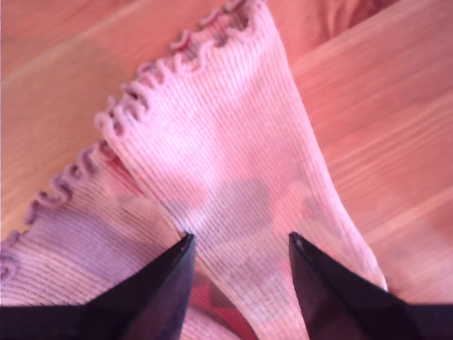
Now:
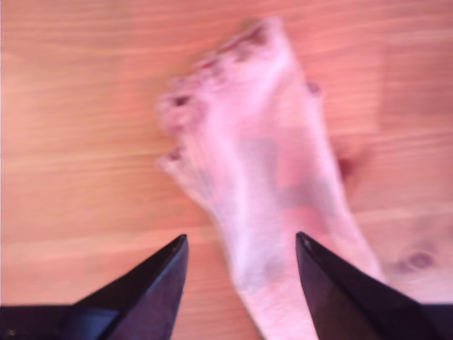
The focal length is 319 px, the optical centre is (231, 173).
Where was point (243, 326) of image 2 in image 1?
out of view
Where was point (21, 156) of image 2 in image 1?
out of view
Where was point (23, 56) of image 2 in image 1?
out of view
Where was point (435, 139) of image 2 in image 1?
[347, 179]
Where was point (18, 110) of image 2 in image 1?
out of view
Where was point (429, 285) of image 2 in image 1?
hidden
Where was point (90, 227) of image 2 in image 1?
out of view
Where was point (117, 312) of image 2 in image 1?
on the gripper
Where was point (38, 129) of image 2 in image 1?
out of view
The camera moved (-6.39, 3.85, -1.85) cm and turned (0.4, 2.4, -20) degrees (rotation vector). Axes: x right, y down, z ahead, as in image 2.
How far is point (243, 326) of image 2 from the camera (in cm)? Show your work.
Match in image 1: out of view, so can't triangulate
Estimated depth ≈ 19.9 cm
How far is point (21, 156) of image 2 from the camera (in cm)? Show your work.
Match in image 1: out of view, so can't triangulate
Estimated depth ≈ 15.4 cm
